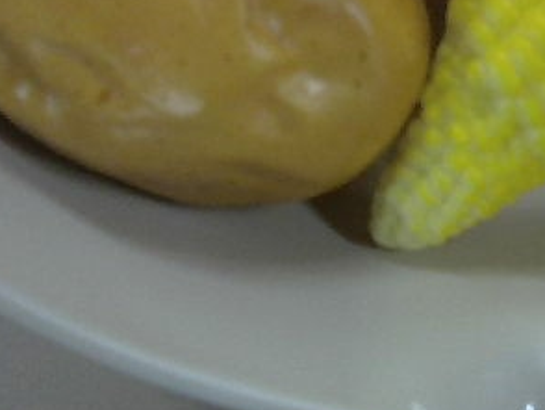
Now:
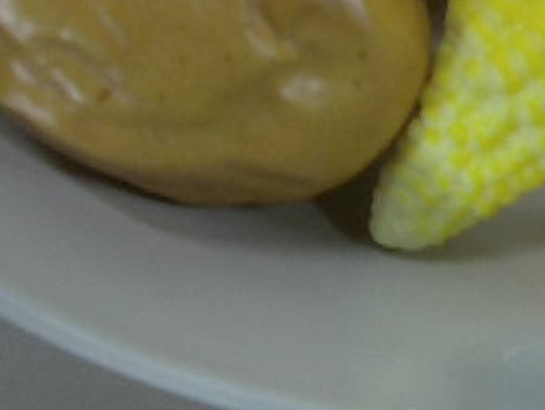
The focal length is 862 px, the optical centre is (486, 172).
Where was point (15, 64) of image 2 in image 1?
moved
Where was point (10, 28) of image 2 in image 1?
moved
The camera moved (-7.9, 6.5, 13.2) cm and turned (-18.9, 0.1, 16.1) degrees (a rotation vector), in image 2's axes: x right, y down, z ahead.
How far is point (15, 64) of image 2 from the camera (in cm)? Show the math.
In image 1: it moved, so can't triangulate
Estimated depth ≈ 11.7 cm
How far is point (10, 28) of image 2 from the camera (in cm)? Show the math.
In image 1: it moved, so can't triangulate
Estimated depth ≈ 11.5 cm
